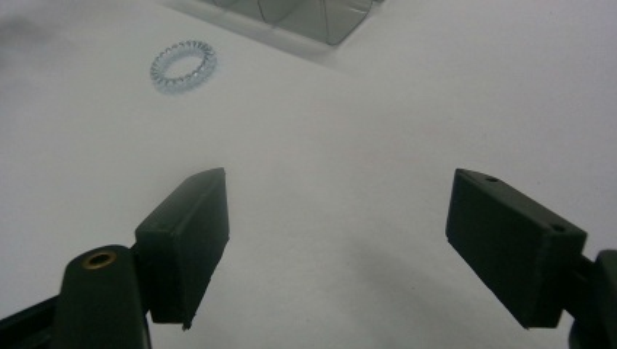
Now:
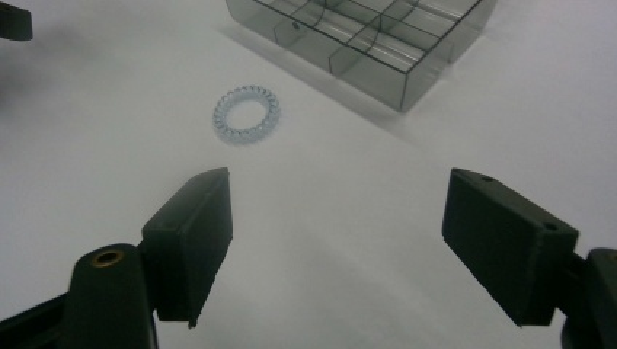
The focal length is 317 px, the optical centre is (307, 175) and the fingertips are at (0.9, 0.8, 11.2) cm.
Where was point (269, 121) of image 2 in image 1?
[205, 68]
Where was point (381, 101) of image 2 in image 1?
[313, 37]
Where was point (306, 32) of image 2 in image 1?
out of view
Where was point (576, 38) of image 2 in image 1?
out of view
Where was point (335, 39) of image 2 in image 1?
out of view
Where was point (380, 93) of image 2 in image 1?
[312, 31]
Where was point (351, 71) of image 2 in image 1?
[288, 18]
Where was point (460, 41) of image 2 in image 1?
out of view
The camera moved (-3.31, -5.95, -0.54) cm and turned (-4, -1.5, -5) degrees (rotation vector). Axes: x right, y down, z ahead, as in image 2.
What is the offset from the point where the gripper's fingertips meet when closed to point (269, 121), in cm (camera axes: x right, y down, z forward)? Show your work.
Match in image 1: (205, 68)
Lens distortion: small
With the camera's turn undone = (205, 68) rotated by (4, 1.5, 5) degrees = (222, 35)
Parallax in y = 35 - 121 = -86 px
Pixels from centre = 35 - 175 = -140 px
Depth = (focal length * move down - pixels from centre * move ahead) / parallax = (317 * (-5.95) - (-140) * (-0.54)) / (-86) = (-1886.15 - 75.6) / (-86) = -1961.75 / (-86) = 22.8 cm
Right of the camera = (x - centre x) * depth / focal length = (269 - 307) * 22.8 / 317 = -2.7 cm
Down from the camera = (y - centre y) * depth / focal length = (121 - 175) * 22.8 / 317 = -3.9 cm
Offset = (right, down, depth) - fingertips = (-2.7, -3.9, 22.8) - (0.9, 0.8, 11.2) = (-3.6, -4.7, 11.6) cm
Between the fingers? no
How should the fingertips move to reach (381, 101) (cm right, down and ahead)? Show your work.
Match in image 1: (313, 37)
Lens distortion: small
With the camera's turn undone = (313, 37) rotated by (4, 1.5, 5) degrees = (335, 11)
Parallax in y = 11 - 101 = -90 px
Pixels from centre = 11 - 175 = -164 px
Depth = (focal length * move down - pixels from centre * move ahead) / parallax = (317 * (-5.95) - (-164) * (-0.54)) / (-90) = (-1886.15 - 88.56) / (-90) = -1974.71 / (-90) = 21.9 cm
Right of the camera = (x - centre x) * depth / focal length = (381 - 307) * 21.9 / 317 = 5.1 cm
Down from the camera = (y - centre y) * depth / focal length = (101 - 175) * 21.9 / 317 = -5.1 cm
Offset = (right, down, depth) - fingertips = (5.1, -5.1, 21.9) - (0.9, 0.8, 11.2) = (4.2, -5.9, 10.7) cm
Between the fingers? no
